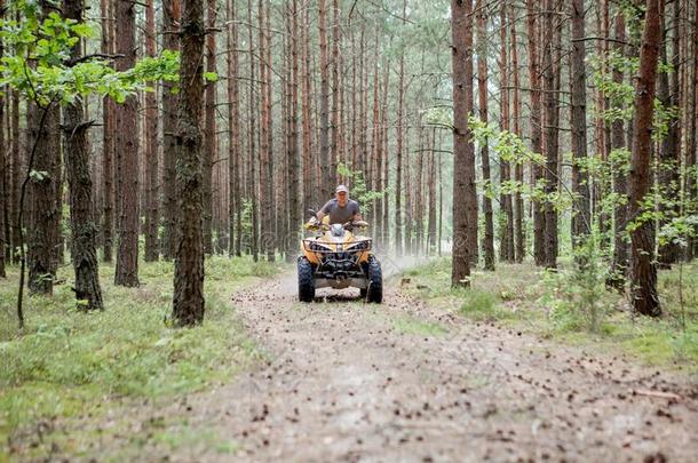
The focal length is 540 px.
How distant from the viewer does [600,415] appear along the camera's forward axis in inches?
180

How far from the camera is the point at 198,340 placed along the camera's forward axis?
6766mm

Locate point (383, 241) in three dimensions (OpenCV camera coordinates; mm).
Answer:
(2142, 632, 33094)

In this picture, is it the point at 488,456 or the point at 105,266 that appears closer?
the point at 488,456

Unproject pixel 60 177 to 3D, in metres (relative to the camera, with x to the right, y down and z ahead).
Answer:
(-9.78, -1.82, 18.25)

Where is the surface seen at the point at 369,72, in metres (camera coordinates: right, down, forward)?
(1.41, -11.17, 37.88)

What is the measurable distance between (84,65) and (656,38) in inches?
325

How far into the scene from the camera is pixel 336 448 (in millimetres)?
3721

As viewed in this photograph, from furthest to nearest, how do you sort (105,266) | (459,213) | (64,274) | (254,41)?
(254,41)
(105,266)
(64,274)
(459,213)

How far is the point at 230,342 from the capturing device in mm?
6910

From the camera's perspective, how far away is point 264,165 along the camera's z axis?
26172 millimetres

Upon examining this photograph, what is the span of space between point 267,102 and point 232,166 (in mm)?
3607

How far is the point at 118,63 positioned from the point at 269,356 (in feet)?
35.1

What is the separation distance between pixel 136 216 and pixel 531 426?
35.6 feet

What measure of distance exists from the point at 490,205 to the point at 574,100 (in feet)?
19.8

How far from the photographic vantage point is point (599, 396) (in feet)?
16.8

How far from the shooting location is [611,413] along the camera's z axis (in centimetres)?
464

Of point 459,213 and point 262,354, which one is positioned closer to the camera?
point 262,354

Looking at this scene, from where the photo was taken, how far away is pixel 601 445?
3902 millimetres

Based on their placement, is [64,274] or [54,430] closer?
[54,430]

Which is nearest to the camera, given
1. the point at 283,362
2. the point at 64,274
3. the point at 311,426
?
the point at 311,426

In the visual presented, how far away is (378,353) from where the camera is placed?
638cm

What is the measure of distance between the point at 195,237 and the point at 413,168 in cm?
4662
